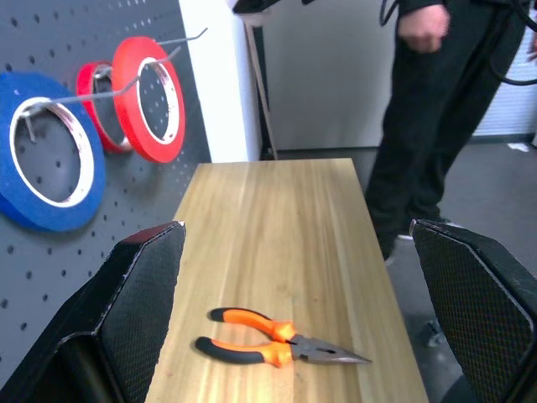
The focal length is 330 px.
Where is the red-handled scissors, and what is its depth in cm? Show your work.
Location: (289, 346)
Edges: (282, 366), (285, 321)
Apparent size = √((285 - 282)² + (366 - 321)²) = 45 px
True size ≈ 4.1 cm
Distance from the camera = focal length · true size / apparent size = 330 · 4.1 / 45 = 30.1 cm
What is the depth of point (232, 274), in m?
0.380
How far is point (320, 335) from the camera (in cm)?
30.6
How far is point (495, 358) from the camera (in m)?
0.065
